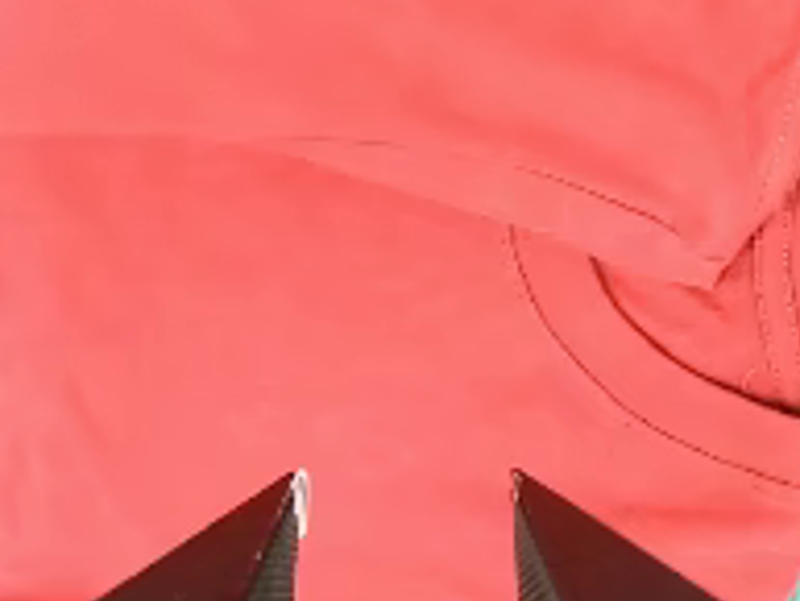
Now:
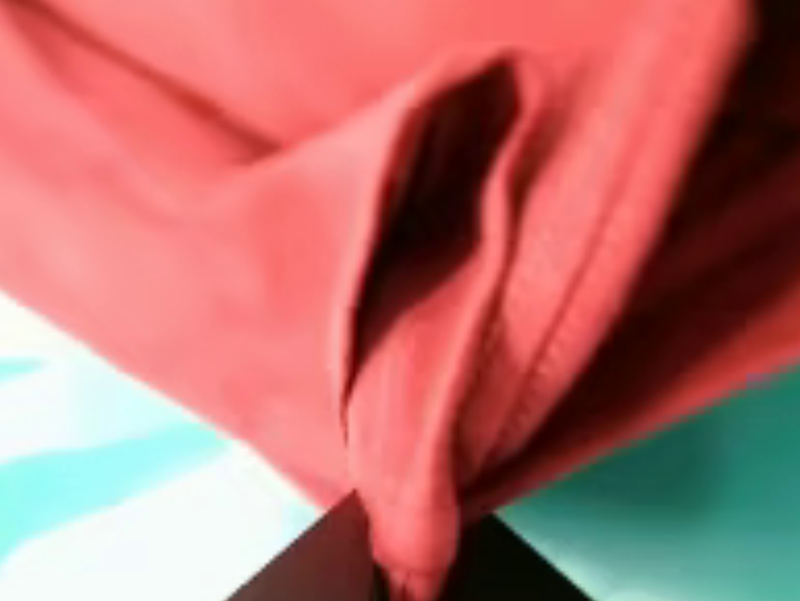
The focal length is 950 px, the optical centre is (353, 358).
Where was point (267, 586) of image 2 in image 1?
on the gripper
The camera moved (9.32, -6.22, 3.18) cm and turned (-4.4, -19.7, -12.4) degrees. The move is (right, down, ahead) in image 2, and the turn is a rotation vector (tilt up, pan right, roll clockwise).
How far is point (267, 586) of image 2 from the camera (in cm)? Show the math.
In image 1: it moves with the camera, so can't triangulate
Depth ≈ 11.9 cm
